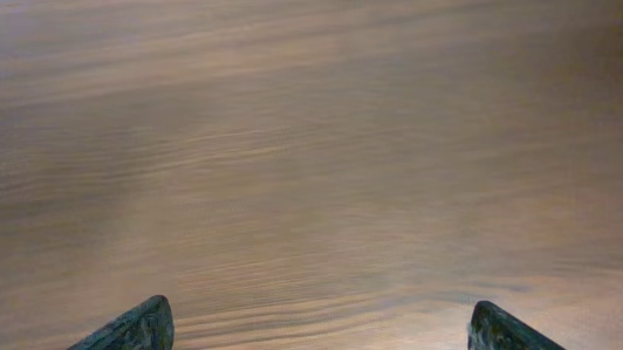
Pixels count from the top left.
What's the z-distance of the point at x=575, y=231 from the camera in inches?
14.1
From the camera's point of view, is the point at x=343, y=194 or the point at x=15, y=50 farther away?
point at x=15, y=50
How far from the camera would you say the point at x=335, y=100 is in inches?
16.1
